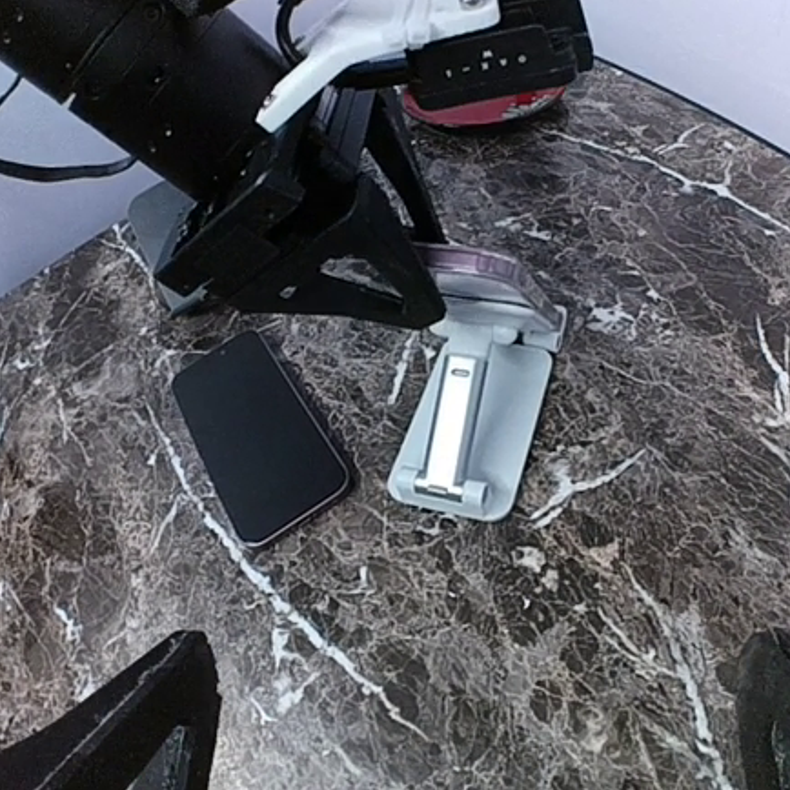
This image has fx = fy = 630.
Q: Report fingertip-to-white folding phone stand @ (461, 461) range. I need it in m. Roughly is fine.
A: 0.20 m
